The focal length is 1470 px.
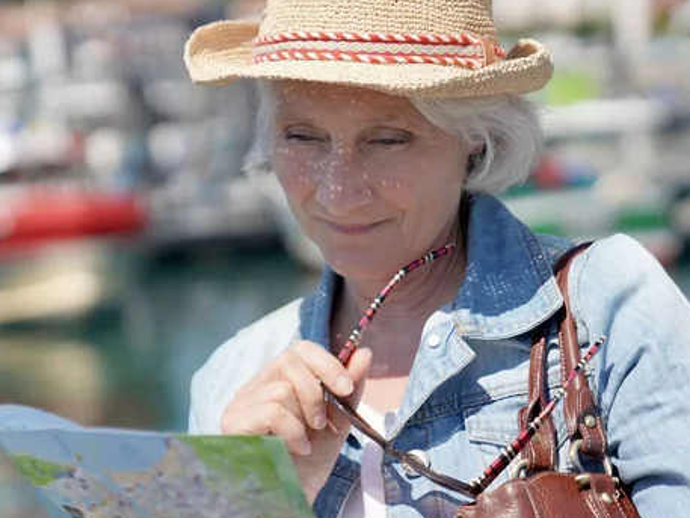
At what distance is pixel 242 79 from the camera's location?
1431mm

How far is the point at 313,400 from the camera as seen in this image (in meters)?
1.20

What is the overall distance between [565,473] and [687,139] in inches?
799

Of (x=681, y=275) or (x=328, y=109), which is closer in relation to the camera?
(x=328, y=109)

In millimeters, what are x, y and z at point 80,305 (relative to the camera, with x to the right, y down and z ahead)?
(-2687, 476, 14960)

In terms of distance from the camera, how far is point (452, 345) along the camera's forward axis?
134cm

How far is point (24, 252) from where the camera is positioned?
15.0 meters

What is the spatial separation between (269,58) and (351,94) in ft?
0.32

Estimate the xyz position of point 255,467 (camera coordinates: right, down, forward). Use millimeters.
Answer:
(-69, 160, 1132)

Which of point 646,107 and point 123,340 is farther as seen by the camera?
point 646,107

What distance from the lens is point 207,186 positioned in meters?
18.0

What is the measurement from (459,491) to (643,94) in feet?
73.6

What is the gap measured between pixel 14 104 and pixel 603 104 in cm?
979

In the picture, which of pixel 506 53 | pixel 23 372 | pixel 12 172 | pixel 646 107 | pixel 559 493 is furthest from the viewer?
pixel 646 107

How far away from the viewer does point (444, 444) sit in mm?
1312

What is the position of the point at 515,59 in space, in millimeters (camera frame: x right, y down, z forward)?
(152, -178, 1307)

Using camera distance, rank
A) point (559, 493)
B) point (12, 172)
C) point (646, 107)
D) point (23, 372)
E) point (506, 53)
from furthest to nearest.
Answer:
1. point (646, 107)
2. point (12, 172)
3. point (23, 372)
4. point (506, 53)
5. point (559, 493)

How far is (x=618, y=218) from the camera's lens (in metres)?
13.7

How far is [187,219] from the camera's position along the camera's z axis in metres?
17.1

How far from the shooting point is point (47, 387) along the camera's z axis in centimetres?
1194

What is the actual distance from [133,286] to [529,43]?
14925mm

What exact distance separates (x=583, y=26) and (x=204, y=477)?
30802mm

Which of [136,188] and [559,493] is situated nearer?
[559,493]
